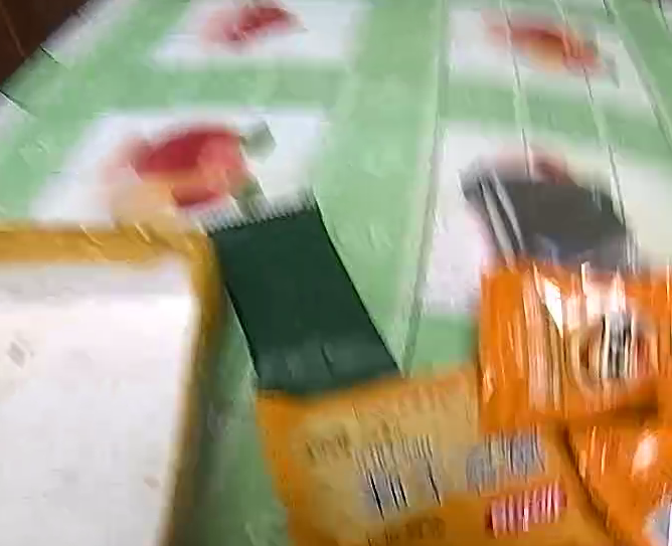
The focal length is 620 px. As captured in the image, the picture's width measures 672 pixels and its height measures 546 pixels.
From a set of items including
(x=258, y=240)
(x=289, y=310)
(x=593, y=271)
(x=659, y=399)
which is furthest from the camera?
(x=258, y=240)

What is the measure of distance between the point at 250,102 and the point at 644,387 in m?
0.264

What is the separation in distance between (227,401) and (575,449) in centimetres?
12.1

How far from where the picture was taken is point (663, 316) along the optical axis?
0.200 m

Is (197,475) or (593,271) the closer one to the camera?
(197,475)

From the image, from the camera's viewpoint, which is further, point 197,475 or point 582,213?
point 582,213

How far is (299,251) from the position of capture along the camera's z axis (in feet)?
0.853

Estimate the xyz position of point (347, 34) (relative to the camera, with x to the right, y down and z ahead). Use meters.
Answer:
(0.015, -0.169, 0.416)

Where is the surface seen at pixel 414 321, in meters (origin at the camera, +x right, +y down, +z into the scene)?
(0.031, 0.018, 0.239)

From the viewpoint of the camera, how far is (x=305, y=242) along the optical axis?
0.265 meters

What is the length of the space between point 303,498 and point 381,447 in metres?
0.028

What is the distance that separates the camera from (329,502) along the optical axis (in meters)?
0.171

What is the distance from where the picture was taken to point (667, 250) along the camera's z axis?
26.8 centimetres

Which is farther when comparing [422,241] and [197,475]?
[422,241]

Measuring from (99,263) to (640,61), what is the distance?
15.73 inches

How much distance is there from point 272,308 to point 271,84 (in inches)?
7.33

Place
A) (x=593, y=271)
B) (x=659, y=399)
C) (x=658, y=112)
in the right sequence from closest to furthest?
(x=659, y=399)
(x=593, y=271)
(x=658, y=112)

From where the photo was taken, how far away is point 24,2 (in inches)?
47.59

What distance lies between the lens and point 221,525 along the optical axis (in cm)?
18.3

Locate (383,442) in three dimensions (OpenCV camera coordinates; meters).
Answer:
(0.015, 0.051, 0.184)

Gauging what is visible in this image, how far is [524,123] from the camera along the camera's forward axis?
33.5cm

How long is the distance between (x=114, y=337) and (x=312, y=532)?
0.116 meters

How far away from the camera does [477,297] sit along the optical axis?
0.248m
